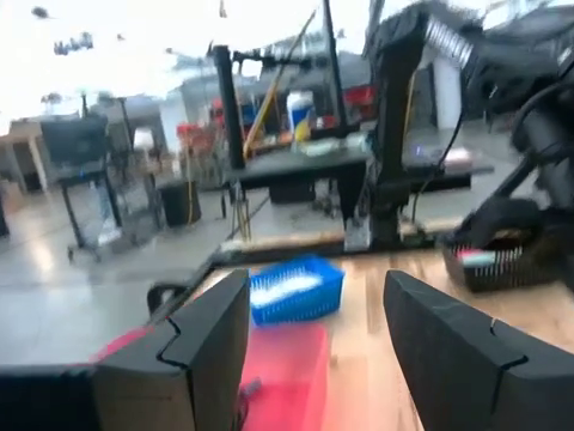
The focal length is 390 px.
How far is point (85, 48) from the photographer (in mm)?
3767

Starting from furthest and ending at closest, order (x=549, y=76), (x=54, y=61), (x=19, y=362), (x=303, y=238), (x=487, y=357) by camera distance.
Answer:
(x=54, y=61) > (x=19, y=362) > (x=303, y=238) > (x=549, y=76) > (x=487, y=357)

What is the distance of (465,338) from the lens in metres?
0.068

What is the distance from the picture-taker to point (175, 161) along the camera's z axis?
4.109 m

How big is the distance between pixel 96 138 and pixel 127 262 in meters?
1.308

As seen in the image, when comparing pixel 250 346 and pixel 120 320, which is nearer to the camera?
pixel 250 346

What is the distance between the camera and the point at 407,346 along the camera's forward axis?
3.57 inches

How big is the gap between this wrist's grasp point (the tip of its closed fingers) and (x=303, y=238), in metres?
0.778

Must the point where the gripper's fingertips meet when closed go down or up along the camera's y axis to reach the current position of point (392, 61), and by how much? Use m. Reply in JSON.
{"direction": "up", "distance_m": 0.256}

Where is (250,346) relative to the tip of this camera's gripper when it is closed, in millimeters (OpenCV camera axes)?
(-50, 127, 322)

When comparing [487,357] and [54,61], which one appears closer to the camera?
[487,357]

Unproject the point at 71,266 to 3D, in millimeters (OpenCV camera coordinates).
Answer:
(-1796, 423, 3178)

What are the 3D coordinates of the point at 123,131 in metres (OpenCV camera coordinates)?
(-1.703, -0.878, 4.013)

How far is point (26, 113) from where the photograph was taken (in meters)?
3.973

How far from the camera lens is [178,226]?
379.7 centimetres

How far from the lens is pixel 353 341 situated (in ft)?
1.395

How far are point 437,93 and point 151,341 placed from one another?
4.016m

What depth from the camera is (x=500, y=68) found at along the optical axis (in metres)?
0.369

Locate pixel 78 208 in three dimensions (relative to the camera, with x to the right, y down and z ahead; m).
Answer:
(-2.164, -0.067, 3.970)

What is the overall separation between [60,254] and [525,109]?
395.9 centimetres

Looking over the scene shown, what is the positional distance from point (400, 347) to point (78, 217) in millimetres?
4473

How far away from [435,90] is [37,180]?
4.427 metres

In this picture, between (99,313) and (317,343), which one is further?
(99,313)

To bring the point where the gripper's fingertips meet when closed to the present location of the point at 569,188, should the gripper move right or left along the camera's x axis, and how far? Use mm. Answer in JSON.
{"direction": "right", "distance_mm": 208}

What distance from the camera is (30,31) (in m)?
3.690

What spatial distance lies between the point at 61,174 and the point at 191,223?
1.252 meters

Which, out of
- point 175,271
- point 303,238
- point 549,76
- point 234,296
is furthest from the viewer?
point 175,271
